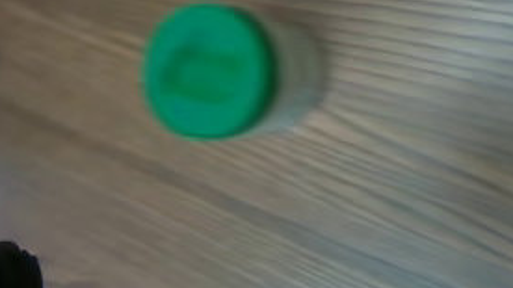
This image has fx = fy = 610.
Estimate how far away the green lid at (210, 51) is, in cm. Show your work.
True size ≈ 6.3 cm
Endpoints: (210, 4), (210, 138)
Apparent size = 138 - 4 = 134 px
Depth = focal length × true size / apparent size = 610 × 6.3 / 134 = 28.7 cm
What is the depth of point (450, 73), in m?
0.33
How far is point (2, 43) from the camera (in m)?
0.43
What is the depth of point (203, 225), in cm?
37.4
